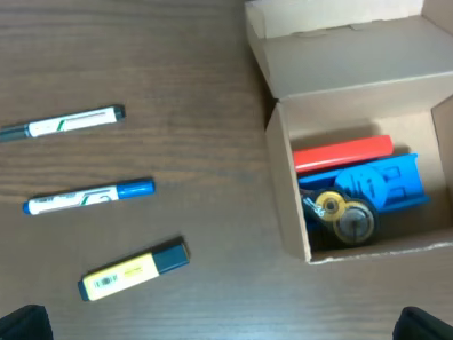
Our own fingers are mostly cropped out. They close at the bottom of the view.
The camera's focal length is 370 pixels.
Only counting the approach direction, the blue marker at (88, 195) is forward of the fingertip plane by 28 cm.
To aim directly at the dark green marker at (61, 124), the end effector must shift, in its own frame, down.
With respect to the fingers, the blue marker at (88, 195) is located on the left.
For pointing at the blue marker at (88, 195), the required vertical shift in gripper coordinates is down.
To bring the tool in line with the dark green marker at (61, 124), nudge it left.
